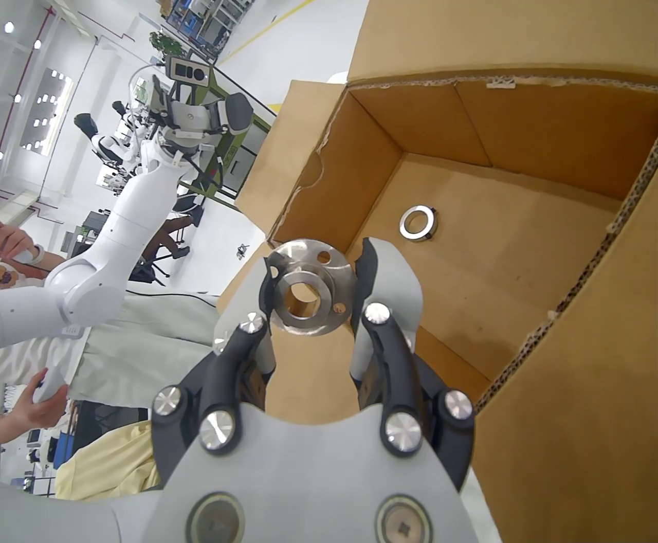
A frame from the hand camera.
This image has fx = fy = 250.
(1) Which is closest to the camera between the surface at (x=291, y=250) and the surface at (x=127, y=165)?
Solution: The closer one is the surface at (x=291, y=250).
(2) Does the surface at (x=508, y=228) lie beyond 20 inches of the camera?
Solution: no
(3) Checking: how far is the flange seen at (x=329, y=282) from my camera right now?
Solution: The depth is 4.8 inches.
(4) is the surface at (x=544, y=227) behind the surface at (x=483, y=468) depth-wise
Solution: yes
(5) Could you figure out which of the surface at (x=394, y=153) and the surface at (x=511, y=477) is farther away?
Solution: The surface at (x=394, y=153), it's more distant.
